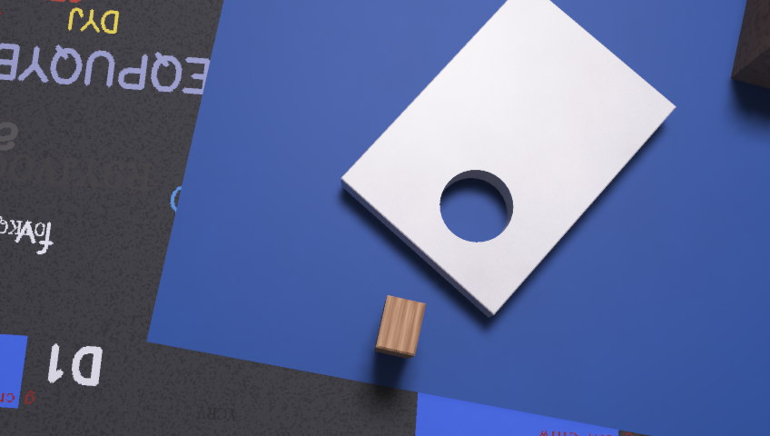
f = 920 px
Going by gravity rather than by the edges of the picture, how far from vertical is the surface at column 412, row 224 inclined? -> around 90 deg
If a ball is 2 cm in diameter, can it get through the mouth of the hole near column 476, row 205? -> yes
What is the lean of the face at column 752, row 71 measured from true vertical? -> around 0 deg
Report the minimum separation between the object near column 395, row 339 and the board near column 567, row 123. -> around 2 cm
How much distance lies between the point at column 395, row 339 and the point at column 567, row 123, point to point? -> around 13 cm
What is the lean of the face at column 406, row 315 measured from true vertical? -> around 90 deg
